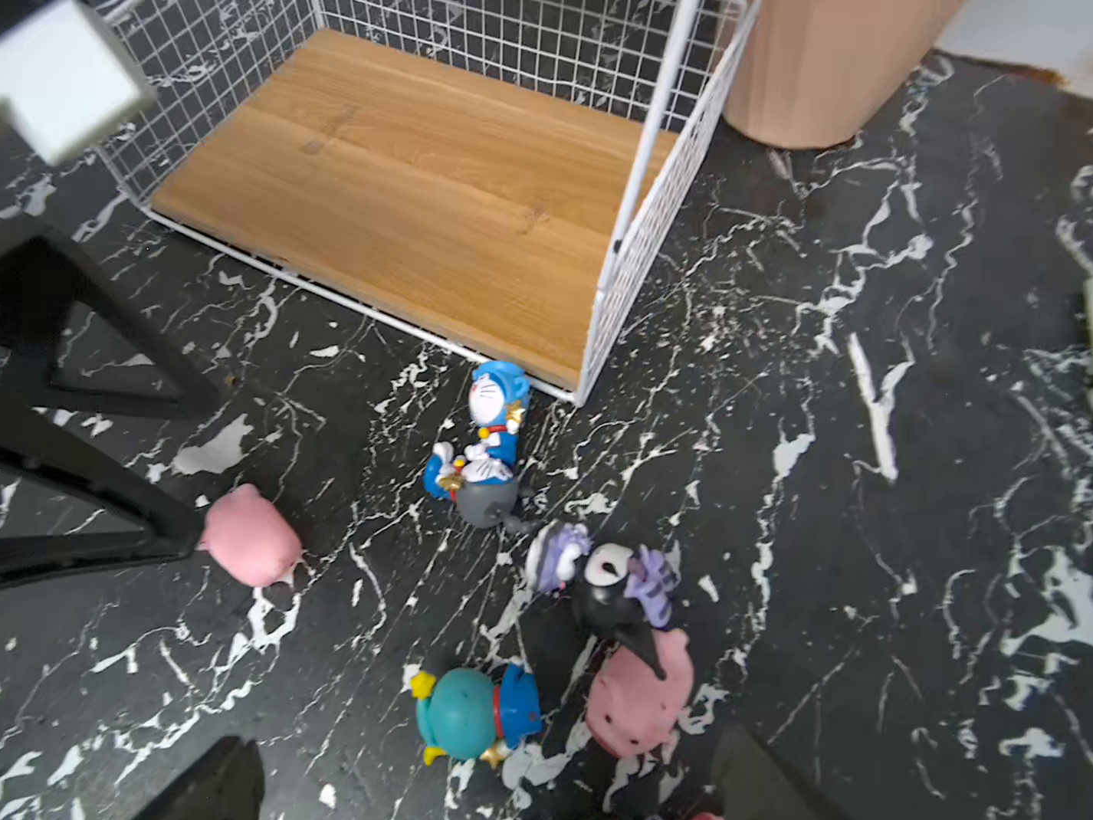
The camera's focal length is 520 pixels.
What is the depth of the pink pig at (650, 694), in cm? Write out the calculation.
Real span ≈ 3.1 cm
Opposite edges: (602, 668), (680, 711)
Apparent span = √((680 − 602)² + (711 − 668)²) = 89 px
Depth = focal length × real span ÷ apparent span = 520 × 3.1 ÷ 89 = 18.1 cm
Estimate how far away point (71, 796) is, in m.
0.203
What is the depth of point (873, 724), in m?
0.207
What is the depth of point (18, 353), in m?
0.186
